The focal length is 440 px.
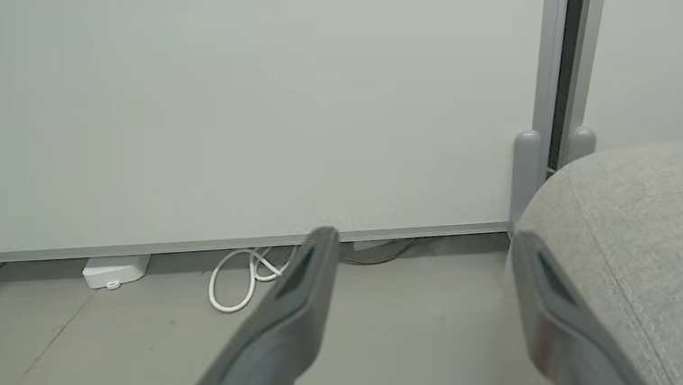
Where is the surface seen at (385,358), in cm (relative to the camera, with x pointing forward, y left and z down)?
(61.5, -5.9, 23.6)

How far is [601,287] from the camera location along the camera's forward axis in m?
0.225

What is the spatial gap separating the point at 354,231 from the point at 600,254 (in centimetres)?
52.7

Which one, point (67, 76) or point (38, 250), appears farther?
point (38, 250)

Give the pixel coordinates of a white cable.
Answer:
(240, 282)

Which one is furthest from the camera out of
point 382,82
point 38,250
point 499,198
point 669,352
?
point 38,250

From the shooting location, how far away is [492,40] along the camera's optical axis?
56.6 centimetres

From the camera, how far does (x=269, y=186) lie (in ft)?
2.377

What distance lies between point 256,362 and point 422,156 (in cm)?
61.3

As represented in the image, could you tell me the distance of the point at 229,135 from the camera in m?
0.687

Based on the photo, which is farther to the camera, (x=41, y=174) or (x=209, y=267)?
(x=209, y=267)

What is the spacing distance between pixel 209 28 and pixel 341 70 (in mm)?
170

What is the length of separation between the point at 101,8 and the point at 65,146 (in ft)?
0.735

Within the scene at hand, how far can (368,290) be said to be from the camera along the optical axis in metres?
0.743

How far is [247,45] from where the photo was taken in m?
0.616

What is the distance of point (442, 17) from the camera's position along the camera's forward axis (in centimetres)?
56.1

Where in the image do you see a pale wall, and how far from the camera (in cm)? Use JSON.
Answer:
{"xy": [217, 61], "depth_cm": 63.2}

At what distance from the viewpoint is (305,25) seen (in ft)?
1.941

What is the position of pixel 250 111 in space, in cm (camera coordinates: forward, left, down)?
(66.3, 12.5, -11.3)
